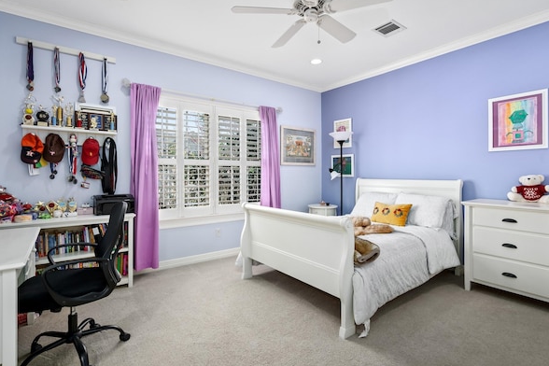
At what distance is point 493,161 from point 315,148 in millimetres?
2699

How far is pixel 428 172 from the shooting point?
3.76 meters

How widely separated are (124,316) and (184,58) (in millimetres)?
3053

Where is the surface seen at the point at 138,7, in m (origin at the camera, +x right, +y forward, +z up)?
(-1.30, 2.70, 1.68)

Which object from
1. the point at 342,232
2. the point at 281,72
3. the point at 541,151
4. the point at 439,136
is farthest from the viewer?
the point at 281,72

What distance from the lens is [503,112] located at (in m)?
3.03

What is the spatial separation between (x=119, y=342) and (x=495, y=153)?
159 inches

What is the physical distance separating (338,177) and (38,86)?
164 inches

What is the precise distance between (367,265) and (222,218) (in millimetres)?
2396

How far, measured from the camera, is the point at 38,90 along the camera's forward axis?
285cm

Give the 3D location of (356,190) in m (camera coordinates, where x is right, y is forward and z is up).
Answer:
(1.32, 4.52, -0.11)

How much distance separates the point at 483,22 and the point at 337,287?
10.2ft

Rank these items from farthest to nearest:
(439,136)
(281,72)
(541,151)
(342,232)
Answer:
(281,72)
(439,136)
(541,151)
(342,232)

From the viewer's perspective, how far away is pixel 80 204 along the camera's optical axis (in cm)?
309

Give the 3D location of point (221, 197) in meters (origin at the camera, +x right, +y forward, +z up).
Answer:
(-0.77, 4.13, -0.21)

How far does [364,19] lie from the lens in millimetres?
2832

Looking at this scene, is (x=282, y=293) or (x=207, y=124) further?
(x=207, y=124)

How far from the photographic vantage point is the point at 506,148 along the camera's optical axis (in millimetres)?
3018

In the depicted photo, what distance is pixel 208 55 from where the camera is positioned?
3.80 meters

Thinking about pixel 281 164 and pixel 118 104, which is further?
pixel 281 164

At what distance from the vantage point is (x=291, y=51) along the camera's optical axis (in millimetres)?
3641

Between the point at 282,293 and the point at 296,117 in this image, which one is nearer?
the point at 282,293

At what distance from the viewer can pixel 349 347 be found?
6.52 feet
